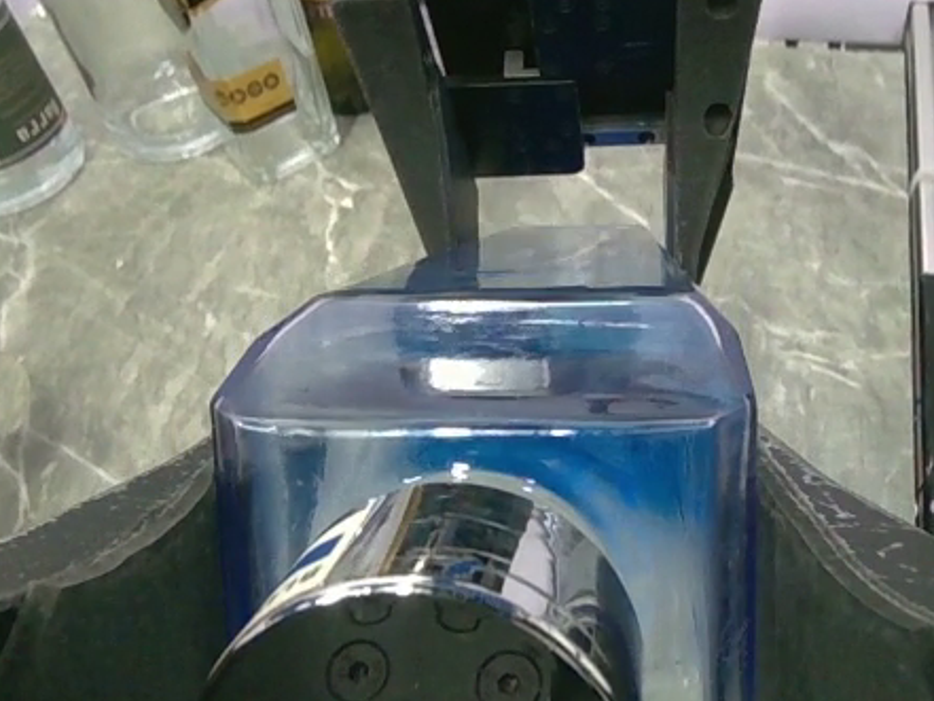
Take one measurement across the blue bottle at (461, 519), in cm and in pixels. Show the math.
Actual span ≈ 6.0 cm
Edges: (220, 518), (752, 522)
Span in the image = √((752 - 220)² + (522 - 518)²) = 532 px
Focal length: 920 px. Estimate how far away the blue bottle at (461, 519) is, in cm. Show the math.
Depth = focal length × actual span / span in the image = 920 × 6.0 / 532 = 10.4 cm
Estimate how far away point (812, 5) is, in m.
0.65
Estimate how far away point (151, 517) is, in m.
0.09
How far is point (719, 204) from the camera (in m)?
0.26
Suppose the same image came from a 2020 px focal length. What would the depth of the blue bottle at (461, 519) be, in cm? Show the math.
Depth = focal length × actual span / span in the image = 2020 × 6.0 / 532 = 22.8 cm
